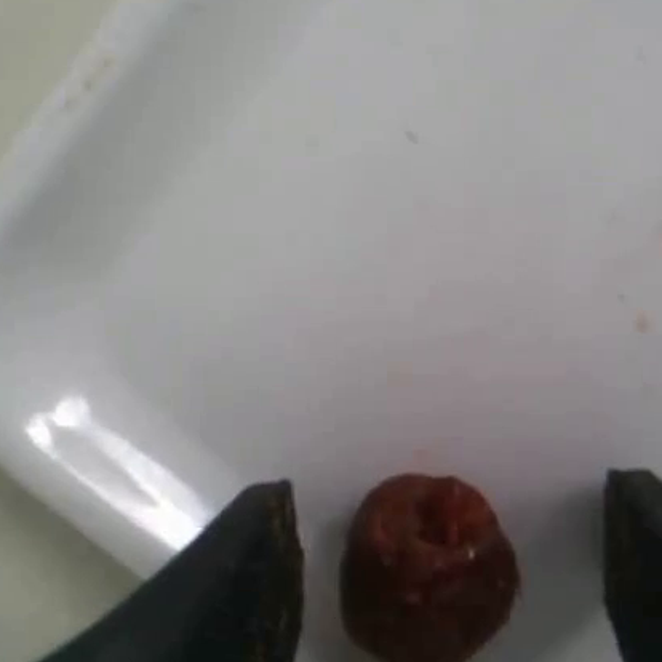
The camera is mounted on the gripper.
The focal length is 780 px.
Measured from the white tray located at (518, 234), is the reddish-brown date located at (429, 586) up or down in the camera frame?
Down.
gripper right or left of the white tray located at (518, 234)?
Left.
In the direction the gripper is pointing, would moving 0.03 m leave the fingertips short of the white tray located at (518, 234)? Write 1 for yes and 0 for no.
0
